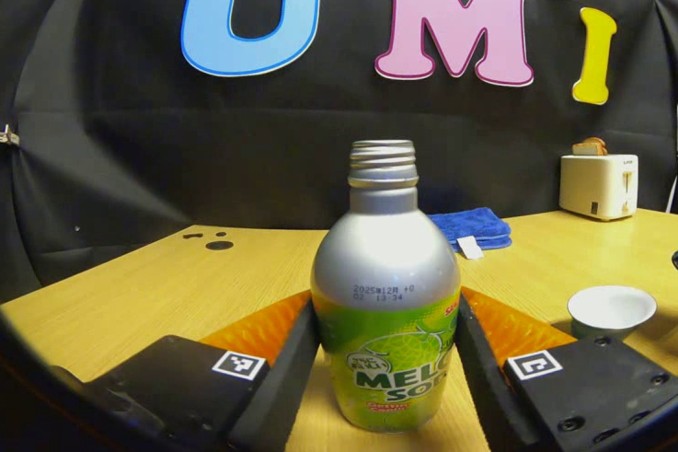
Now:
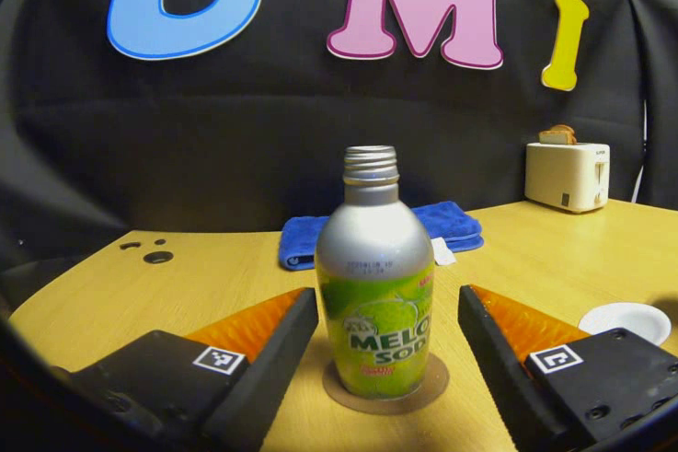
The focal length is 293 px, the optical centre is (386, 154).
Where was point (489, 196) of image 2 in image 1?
[525, 205]
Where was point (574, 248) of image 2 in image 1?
[595, 251]
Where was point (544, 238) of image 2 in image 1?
[569, 242]
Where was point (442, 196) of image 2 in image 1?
[480, 203]
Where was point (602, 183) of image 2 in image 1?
[630, 192]
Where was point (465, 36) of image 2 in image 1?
[496, 56]
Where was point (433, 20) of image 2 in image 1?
[467, 43]
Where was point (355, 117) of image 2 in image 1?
[402, 129]
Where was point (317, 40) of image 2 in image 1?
[367, 62]
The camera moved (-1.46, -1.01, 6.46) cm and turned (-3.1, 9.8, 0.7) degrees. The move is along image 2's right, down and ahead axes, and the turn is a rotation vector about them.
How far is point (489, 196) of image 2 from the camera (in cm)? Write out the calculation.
Match in image 1: (525, 205)
Lens distortion: too large to triangulate
Depth ≈ 63.0 cm
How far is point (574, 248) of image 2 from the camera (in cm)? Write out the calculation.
Match in image 1: (595, 251)
Lens distortion: too large to triangulate
Depth ≈ 37.4 cm
